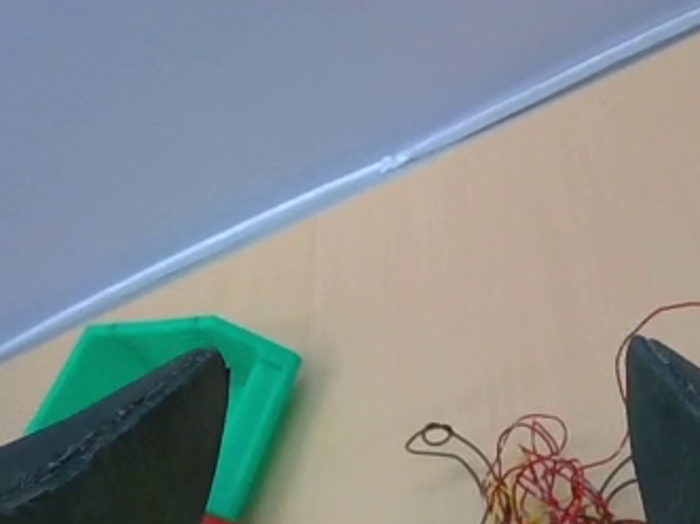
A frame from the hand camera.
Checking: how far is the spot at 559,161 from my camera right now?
I'd say 23.3 inches.
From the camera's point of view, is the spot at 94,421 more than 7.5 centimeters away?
yep
